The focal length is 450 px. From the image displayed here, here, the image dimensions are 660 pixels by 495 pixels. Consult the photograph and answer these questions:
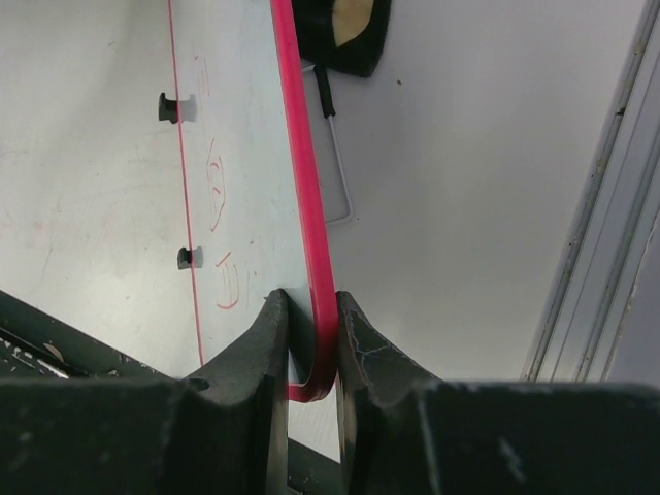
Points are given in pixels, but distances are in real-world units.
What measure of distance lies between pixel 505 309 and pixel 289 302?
26.5cm

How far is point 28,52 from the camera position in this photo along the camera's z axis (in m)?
0.533

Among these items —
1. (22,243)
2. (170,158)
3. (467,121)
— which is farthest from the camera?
(22,243)

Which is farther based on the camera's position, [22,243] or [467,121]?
[22,243]

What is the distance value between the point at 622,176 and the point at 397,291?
0.193 meters

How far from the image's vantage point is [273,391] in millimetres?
74

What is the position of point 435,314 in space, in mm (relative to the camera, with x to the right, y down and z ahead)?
(86, 54, 365)

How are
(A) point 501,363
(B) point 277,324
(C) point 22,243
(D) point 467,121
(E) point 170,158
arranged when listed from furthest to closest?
(C) point 22,243 → (E) point 170,158 → (D) point 467,121 → (A) point 501,363 → (B) point 277,324

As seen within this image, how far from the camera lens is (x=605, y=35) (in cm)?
35.9

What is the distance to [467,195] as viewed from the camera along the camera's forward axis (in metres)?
0.371

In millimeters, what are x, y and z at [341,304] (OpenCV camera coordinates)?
(3, 16, 125)

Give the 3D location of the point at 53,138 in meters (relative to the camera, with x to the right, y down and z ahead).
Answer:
(-0.320, -0.126, 0.504)

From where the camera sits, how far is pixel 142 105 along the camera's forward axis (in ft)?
1.549

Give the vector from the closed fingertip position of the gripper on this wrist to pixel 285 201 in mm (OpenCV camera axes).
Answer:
(-9, -32, -4)

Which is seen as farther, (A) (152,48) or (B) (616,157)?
(A) (152,48)

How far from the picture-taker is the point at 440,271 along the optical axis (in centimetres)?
36.8

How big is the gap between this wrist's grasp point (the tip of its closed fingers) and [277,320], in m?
0.037

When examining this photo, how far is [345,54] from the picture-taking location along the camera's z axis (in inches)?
16.01

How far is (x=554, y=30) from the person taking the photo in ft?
1.213

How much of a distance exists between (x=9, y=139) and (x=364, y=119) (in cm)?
43.5

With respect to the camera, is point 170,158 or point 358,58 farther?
point 170,158

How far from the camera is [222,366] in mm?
84

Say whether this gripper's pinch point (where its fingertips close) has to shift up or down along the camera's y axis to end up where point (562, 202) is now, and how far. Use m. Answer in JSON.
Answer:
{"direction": "up", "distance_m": 0.052}

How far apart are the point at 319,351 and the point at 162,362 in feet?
1.162

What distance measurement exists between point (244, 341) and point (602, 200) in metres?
0.342

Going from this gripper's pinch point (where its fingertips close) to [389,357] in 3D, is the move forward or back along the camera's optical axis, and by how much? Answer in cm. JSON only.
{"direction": "back", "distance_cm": 6.0}

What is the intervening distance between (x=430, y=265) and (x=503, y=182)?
0.294ft
